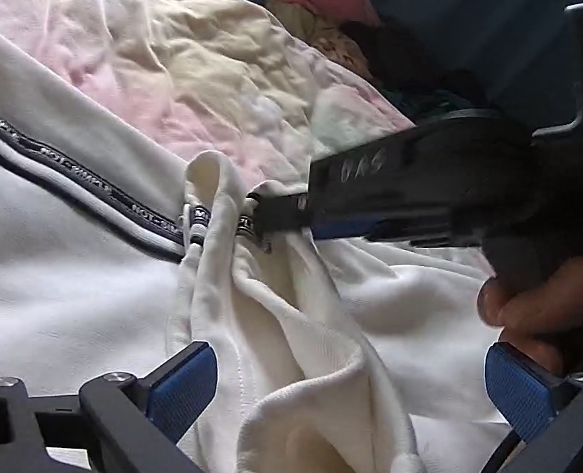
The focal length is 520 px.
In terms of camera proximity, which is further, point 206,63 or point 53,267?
point 206,63

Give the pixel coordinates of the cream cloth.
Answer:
(322, 368)

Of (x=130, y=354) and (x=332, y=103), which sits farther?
(x=332, y=103)

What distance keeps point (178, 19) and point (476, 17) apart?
1.322 meters

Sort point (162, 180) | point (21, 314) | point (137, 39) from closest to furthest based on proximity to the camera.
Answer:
point (21, 314)
point (162, 180)
point (137, 39)

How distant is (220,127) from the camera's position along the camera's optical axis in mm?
420

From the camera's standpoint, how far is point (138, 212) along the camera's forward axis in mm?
255

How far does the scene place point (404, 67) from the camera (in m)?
1.311

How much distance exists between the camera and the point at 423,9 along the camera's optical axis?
1.503 meters

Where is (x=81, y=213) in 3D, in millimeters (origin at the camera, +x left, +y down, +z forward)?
(99, -10, 229)

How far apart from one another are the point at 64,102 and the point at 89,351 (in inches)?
5.73

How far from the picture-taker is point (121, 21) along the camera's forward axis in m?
0.431

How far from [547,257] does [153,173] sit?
0.654 feet

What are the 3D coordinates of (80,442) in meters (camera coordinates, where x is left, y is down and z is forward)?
(0.043, 0.041, 0.091)

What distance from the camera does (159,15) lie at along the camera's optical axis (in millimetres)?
481

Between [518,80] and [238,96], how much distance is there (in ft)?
4.874

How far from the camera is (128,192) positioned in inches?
10.11

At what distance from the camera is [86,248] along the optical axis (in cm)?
21.9
